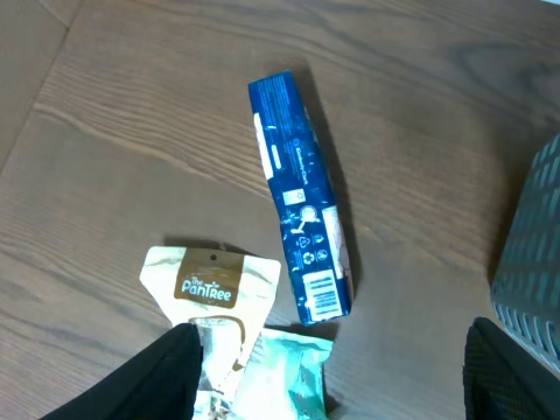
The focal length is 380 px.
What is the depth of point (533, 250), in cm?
31.2
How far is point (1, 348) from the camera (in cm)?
48.3
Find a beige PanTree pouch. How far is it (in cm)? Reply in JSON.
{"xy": [210, 286], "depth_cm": 42.4}
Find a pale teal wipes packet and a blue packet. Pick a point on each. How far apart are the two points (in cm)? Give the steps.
Pale teal wipes packet: pixel (280, 390), depth ≈ 39.5 cm
Blue packet: pixel (295, 173), depth ≈ 40.1 cm
Difference across the image ≈ 22.8 cm
Depth difference = 40.1 − 39.5 = 0.6 cm
Straight-line distance = √(difference across the image² + depth difference²) = √(22.8² + 0.6²) = 22.8 cm
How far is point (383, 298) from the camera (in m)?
0.44
